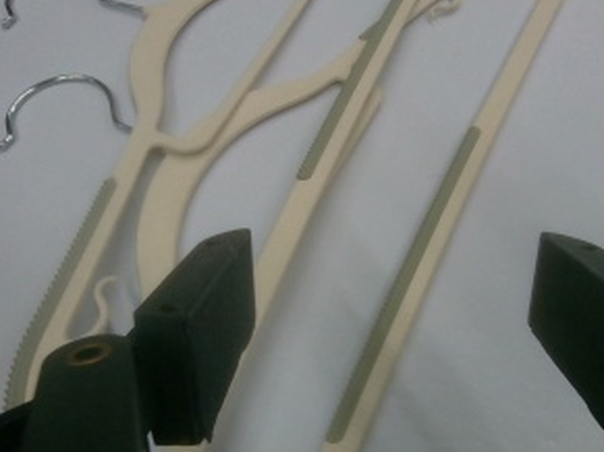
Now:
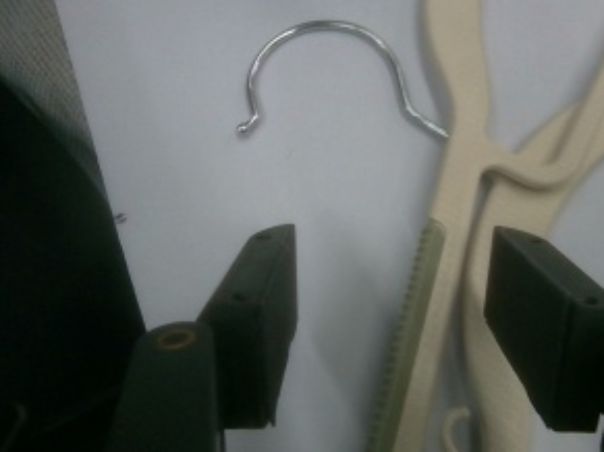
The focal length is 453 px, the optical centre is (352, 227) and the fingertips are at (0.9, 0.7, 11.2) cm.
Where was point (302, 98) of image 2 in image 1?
[46, 124]
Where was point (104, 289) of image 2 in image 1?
out of view
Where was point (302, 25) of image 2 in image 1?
[51, 80]
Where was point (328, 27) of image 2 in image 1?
[69, 80]
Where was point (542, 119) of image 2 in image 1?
[203, 117]
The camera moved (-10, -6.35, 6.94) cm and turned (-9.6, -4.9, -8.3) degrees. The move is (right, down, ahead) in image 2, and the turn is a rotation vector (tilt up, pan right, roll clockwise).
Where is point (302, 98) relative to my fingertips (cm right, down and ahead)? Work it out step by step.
Same point in image 1: (46, 124)
Lens distortion: small
Without the rotation = (46, 124) rotated by (9.6, 4.9, 8.3) degrees = (106, 6)
Shift in x = 106 - 302 = -196 px
Pixels from centre = 106 - 352 = -246 px
Depth = (focal length * move right - pixels from centre * move ahead) / shift = (453 * (-10) - (-246) * 6.94) / (-196) = (-4530 - (-1707.24)) / (-196) = -2822.76 / (-196) = 14.4 cm
Right of the camera = (x - centre x) * depth / focal length = (302 - 352) * 14.4 / 453 = -1.6 cm
Down from the camera = (y - centre y) * depth / focal length = (98 - 227) * 14.4 / 453 = -4.1 cm
From the fingertips = (right, down, depth) - fingertips = (-1.6, -4.1, 14.4) - (0.9, 0.7, 11.2) = (-2.5, -4.8, 3.2) cm
Between the fingers? no
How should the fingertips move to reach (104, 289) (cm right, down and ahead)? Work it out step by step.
Same point in image 1: out of view, so can't triangulate
Depth by eye: about 12.7 cm
Right of the camera = (x - centre x) * depth / focal length = (104 - 352) * 12.7 / 453 = -7.0 cm
Down from the camera = (y - centre y) * depth / focal length = (289 - 227) * 12.7 / 453 = 1.7 cm
From the fingertips = (right, down, depth) - fingertips = (-7.0, 1.7, 12.7) - (0.9, 0.7, 11.2) = (-7.9, 1.0, 1.5) cm
Between the fingers? no
